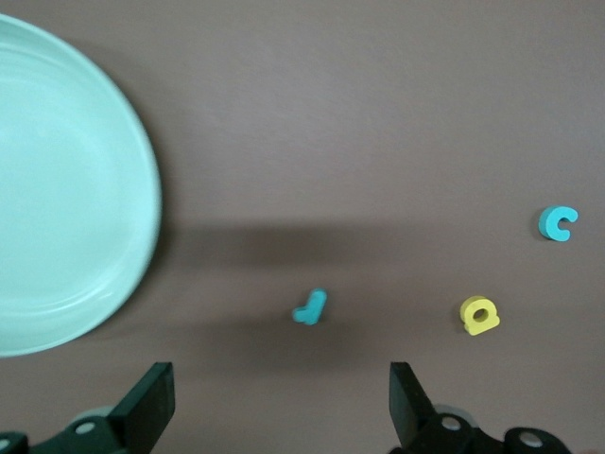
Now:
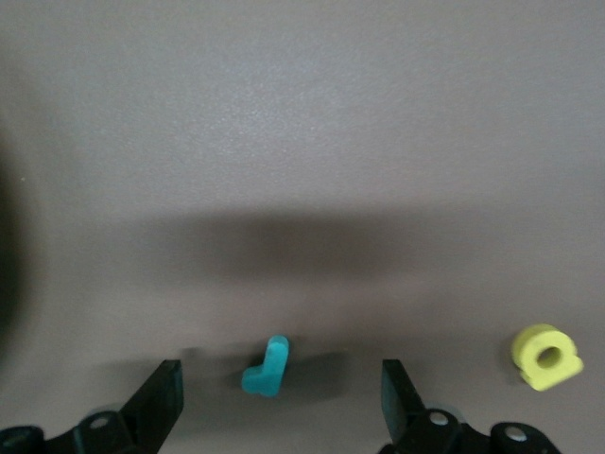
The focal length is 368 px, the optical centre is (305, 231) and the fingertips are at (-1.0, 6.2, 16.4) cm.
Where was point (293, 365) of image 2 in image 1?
[328, 306]
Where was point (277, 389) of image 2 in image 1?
[316, 319]
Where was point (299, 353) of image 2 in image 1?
[332, 299]
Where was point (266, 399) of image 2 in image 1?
[308, 325]
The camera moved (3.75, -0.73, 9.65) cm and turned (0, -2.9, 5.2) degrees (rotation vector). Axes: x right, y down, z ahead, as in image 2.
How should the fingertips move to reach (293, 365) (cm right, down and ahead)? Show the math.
Same point in image 1: (328, 306)
Lens distortion: small
With the camera's turn undone = (328, 306) rotated by (0, 2.9, -5.2) degrees = (354, 303)
Parallax in y = 303 - 365 = -62 px
Pixels from centre = 303 - 231 = 72 px
Depth = (focal length * move down - pixels from centre * move ahead) / parallax = (368 * (-0.73) - 72 * 9.65) / (-62) = (-268.64 - 694.8) / (-62) = -963.44 / (-62) = 15.5 cm
Right of the camera = (x - centre x) * depth / focal length = (293 - 305) * 15.5 / 368 = -0.5 cm
Down from the camera = (y - centre y) * depth / focal length = (365 - 231) * 15.5 / 368 = 5.6 cm
Offset = (right, down, depth) - fingertips = (-0.5, 5.6, 15.5) - (-1.0, 6.2, 16.4) = (0.5, -0.6, -0.9) cm
Between the fingers? yes
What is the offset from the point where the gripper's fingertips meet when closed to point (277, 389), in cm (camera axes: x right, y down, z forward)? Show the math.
Same point in image 1: (316, 319)
Lens distortion: small
With the camera's turn undone = (316, 319) rotated by (0, 2.9, -5.2) degrees = (343, 317)
Parallax in y = 317 - 389 = -72 px
Pixels from centre = 317 - 231 = 86 px
Depth = (focal length * move down - pixels from centre * move ahead) / parallax = (368 * (-0.73) - 86 * 9.65) / (-72) = (-268.64 - 829.9) / (-72) = -1098.54 / (-72) = 15.3 cm
Right of the camera = (x - centre x) * depth / focal length = (277 - 305) * 15.3 / 368 = -1.2 cm
Down from the camera = (y - centre y) * depth / focal length = (389 - 231) * 15.3 / 368 = 6.6 cm
Offset = (right, down, depth) - fingertips = (-1.2, 6.6, 15.3) - (-1.0, 6.2, 16.4) = (-0.2, 0.4, -1.1) cm
Between the fingers? yes
